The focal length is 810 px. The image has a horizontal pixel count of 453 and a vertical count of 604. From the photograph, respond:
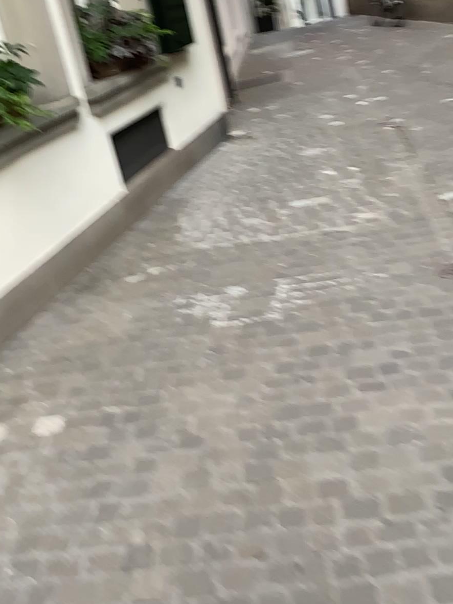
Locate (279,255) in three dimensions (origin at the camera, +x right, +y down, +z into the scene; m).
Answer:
(0.27, -0.24, 4.21)

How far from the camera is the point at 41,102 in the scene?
14.5ft

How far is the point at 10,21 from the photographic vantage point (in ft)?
14.4

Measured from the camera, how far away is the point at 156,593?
6.73ft

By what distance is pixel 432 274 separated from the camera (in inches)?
144

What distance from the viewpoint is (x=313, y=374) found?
2.97 meters

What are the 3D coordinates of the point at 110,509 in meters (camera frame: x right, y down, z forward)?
(-0.34, 0.61, 2.42)

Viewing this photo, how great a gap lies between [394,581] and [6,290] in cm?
243

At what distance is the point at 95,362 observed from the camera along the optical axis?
3.36 m

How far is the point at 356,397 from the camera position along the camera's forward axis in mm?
2772

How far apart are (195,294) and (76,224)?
1.01 meters

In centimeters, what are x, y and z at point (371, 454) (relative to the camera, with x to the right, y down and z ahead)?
(43, 46, 245)

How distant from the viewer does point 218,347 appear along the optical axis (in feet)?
10.8

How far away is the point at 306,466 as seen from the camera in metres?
2.46

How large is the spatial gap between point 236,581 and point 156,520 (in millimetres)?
370
